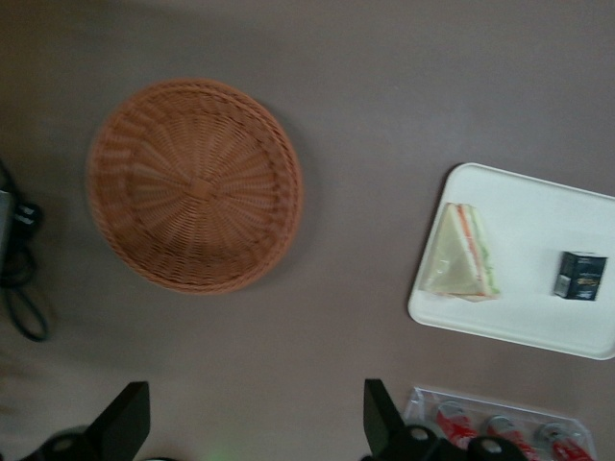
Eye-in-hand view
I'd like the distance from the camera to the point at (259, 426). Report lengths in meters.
about 0.66 m
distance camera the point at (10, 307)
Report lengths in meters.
about 0.60 m
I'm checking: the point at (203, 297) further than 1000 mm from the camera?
no
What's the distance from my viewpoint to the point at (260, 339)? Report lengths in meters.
about 0.62 m
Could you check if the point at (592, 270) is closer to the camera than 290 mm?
no
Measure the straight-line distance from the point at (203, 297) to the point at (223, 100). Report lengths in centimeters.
about 30 cm
